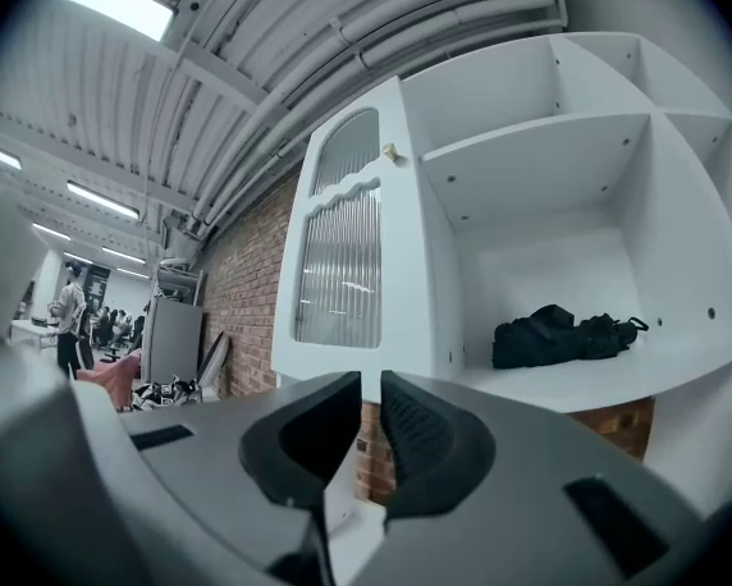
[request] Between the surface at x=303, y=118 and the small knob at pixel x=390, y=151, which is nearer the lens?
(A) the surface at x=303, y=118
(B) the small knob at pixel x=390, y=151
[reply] B
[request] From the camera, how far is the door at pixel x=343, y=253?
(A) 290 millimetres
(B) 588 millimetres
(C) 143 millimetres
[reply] A
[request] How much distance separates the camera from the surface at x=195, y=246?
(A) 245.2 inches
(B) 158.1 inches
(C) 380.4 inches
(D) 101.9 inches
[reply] D
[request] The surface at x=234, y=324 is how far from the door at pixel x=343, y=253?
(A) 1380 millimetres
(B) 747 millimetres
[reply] A
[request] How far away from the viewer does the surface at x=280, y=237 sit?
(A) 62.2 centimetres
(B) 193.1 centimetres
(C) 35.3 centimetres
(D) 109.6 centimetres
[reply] D
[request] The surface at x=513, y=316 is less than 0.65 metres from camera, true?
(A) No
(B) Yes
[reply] B
